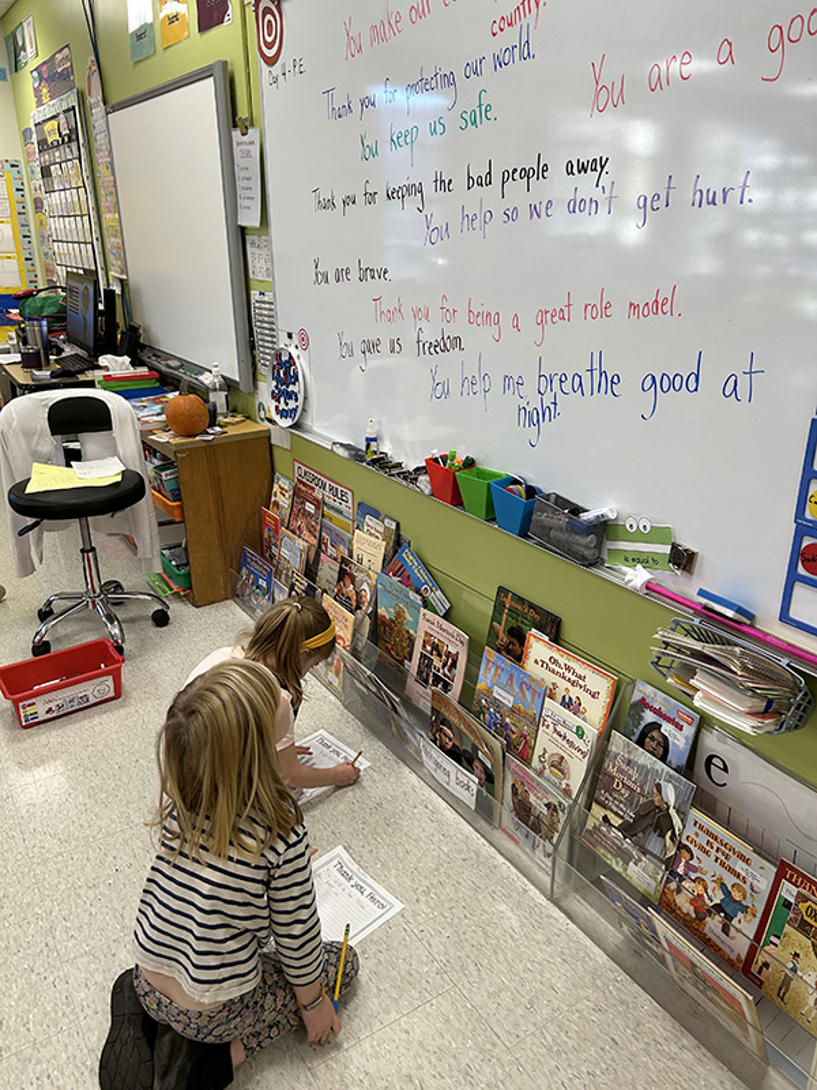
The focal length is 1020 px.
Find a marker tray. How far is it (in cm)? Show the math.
Location: (567, 530)
Edge pixels: (534, 504), (601, 557)
Size in pixels = √((601 − 534)² + (557 − 504)²) = 85 px
Actual size ≈ 16.4 cm
Depth = focal length × actual size ÷ size in pixels = 1020 × 16.4 ÷ 85 = 196.8 cm
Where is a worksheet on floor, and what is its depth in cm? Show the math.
Location: (349, 898)
Edge pixels: (320, 857), (372, 931)
Size in pixels = √((372 − 320)² + (931 − 857)²) = 90 px
Actual size ≈ 17.6 cm
Depth = focal length × actual size ÷ size in pixels = 1020 × 17.6 ÷ 90 = 199.5 cm
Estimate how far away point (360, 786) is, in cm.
231.9
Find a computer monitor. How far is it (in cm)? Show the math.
Location: (82, 311)
Edge pixels: (79, 273), (89, 354)
Size in pixels = √((89 − 79)² + (354 − 273)²) = 82 px
Actual size ≈ 35.4 cm
Depth = focal length × actual size ÷ size in pixels = 1020 × 35.4 ÷ 82 = 440.3 cm
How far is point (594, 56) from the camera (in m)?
1.739
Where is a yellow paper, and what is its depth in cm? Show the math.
Location: (63, 478)
Edge pixels: (31, 477), (120, 480)
Size in pixels = √((120 − 31)² + (480 − 477)²) = 89 px
Actual size ≈ 24.4 cm
Depth = focal length × actual size ÷ size in pixels = 1020 × 24.4 ÷ 89 = 279.6 cm
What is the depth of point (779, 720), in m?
1.631
